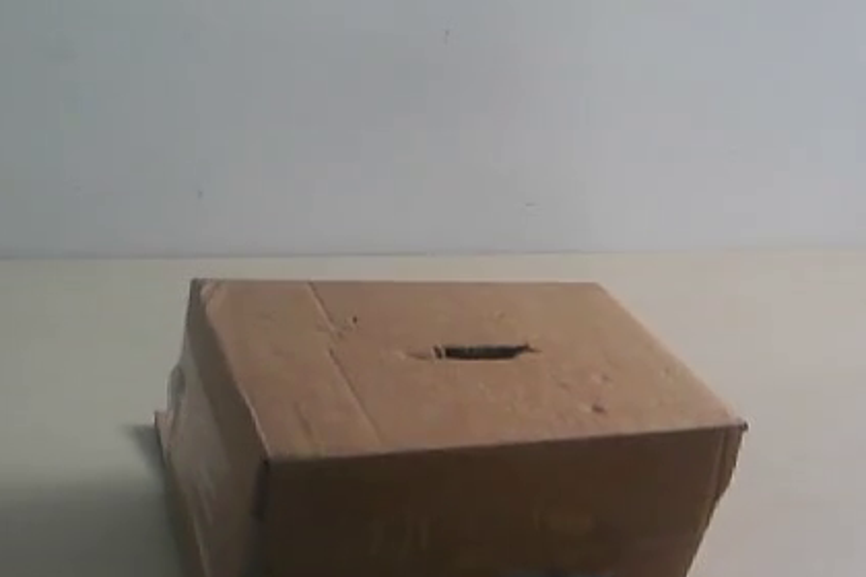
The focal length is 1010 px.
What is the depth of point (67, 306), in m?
0.581
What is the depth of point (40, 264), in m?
0.620
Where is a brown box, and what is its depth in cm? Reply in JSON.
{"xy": [382, 446], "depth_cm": 33.3}
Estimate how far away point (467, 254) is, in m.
0.781
